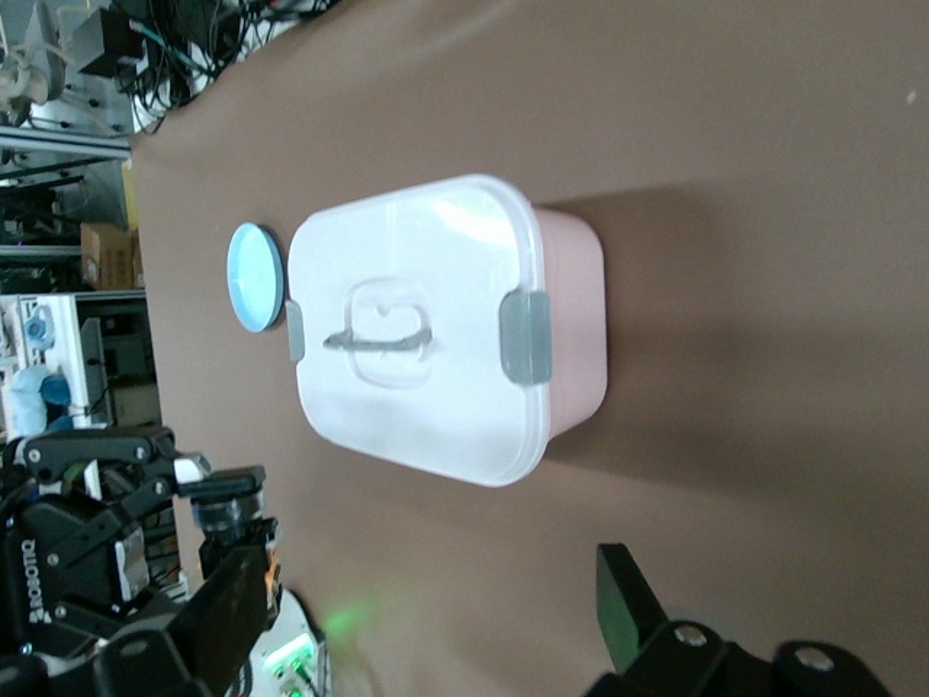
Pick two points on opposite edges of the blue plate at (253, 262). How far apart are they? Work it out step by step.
Physical size: about 18.5 cm
Opposite edges: (255, 225), (255, 331)
Apparent size = 331 - 225 = 106 px
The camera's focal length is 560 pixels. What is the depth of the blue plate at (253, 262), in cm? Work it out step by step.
Distance = focal length * physical size / apparent size = 560 * 18.5 / 106 = 97.7 cm
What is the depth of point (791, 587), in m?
0.433
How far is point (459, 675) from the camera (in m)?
0.740
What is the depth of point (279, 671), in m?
0.943
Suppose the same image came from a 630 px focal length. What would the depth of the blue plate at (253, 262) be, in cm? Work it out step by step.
Distance = focal length * physical size / apparent size = 630 * 18.5 / 106 = 110.0 cm
